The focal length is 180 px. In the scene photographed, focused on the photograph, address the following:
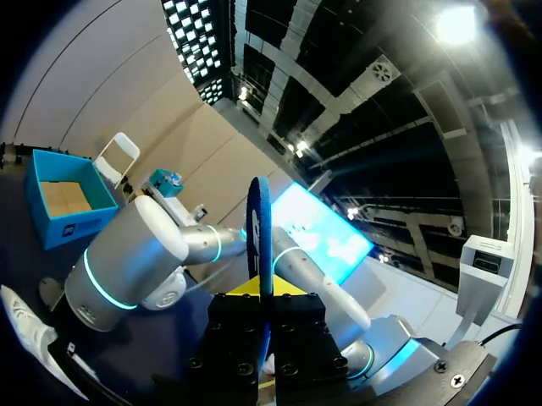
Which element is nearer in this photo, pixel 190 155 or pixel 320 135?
pixel 190 155

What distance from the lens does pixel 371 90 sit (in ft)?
10.459

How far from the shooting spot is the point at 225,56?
529.7 cm

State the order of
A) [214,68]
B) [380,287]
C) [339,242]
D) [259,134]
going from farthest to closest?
[259,134] → [214,68] → [380,287] → [339,242]

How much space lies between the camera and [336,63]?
10.501ft

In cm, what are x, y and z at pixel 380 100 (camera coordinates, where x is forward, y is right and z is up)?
(331.9, 284.5, 274.4)

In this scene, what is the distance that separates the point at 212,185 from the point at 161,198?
0.720 metres

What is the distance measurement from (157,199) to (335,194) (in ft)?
24.905

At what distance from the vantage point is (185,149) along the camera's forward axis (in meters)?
2.206

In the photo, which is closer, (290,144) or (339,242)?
(339,242)

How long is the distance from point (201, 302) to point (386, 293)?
96.04 inches

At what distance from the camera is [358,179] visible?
6177 millimetres

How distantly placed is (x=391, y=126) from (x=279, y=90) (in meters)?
3.988

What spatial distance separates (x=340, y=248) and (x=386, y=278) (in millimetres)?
1539

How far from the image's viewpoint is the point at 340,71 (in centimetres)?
334.3

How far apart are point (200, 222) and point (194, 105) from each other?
1.785 metres

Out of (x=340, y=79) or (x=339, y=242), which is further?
(x=340, y=79)

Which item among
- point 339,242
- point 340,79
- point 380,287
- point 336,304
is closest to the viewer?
point 336,304

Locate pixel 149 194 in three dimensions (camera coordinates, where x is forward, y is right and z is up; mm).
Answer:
(1623, -1297, 133)

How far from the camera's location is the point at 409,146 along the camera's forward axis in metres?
3.581

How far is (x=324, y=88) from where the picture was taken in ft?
13.628

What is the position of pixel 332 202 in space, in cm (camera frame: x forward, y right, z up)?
(816.0, 298.8, 22.4)

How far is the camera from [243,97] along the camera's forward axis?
7277mm
